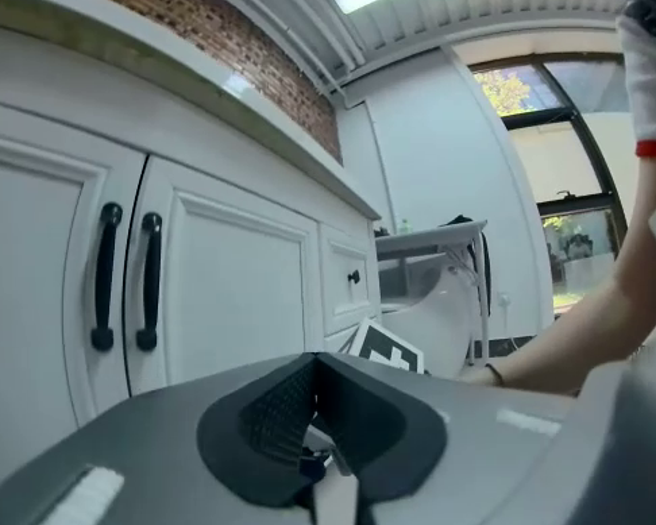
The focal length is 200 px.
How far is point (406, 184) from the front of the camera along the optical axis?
54.00 inches

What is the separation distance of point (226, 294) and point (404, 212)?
54.14 inches

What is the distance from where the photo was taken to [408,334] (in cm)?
79.4

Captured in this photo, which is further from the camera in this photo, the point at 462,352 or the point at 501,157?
the point at 501,157

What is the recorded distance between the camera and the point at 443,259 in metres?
1.131

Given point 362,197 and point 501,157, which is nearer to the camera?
point 362,197

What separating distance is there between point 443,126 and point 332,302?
66.00 inches

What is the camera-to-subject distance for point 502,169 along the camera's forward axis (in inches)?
41.57

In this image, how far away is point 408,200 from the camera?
1355 millimetres

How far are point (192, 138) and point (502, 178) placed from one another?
1629mm

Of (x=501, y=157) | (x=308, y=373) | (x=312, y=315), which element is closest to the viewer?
(x=308, y=373)

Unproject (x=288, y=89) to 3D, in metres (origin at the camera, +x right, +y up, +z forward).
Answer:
(-0.272, 1.214, 1.153)

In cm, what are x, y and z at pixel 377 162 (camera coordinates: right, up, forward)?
(39.7, 79.8, 150.7)

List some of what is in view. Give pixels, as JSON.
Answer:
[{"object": "handles", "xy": [104, 277]}]

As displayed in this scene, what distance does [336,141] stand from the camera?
167.9 centimetres

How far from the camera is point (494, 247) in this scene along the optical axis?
1.056 meters

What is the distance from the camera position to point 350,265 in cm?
47.9

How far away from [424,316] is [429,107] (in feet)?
5.395
